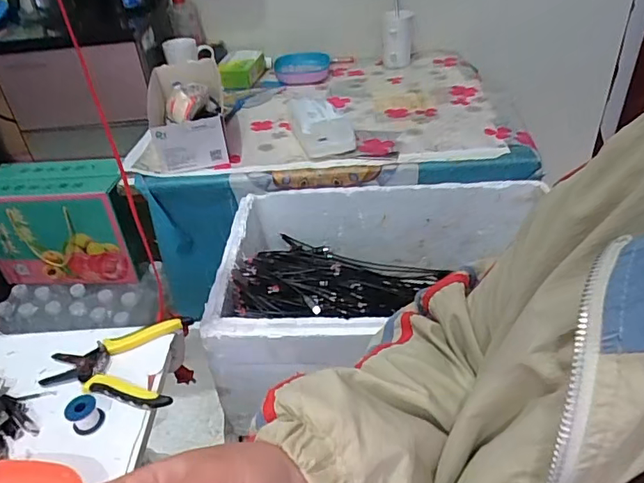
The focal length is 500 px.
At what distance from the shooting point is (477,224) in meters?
0.883

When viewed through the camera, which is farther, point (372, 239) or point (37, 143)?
point (37, 143)

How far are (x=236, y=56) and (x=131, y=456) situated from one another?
1.006m

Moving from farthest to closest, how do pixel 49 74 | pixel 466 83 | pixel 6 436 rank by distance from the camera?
pixel 466 83 → pixel 49 74 → pixel 6 436

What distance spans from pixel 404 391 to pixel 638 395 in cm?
14.5

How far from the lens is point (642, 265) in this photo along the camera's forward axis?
0.630 ft

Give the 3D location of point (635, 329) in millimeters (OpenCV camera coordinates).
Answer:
(111, 31, 182)

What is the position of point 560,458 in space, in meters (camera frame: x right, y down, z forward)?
(0.086, 0.079, 0.185)

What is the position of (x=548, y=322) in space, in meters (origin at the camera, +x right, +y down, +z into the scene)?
(0.100, 0.036, 0.226)

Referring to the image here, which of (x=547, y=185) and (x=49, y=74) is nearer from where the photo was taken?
(x=547, y=185)

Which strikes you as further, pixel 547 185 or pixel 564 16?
pixel 564 16

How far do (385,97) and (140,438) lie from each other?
850mm

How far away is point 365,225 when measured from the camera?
899 mm

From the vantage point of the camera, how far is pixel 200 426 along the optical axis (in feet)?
3.423

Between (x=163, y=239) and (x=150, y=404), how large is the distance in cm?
47.0

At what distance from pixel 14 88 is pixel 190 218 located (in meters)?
0.506

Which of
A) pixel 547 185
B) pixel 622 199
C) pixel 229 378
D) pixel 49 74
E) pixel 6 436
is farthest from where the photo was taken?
pixel 49 74

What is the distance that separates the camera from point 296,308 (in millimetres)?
658

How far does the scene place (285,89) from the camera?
3.864ft

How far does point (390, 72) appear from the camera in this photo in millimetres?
1218

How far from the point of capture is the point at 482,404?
262 mm

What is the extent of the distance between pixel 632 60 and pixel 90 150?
140.8 cm

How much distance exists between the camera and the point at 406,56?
4.187 feet
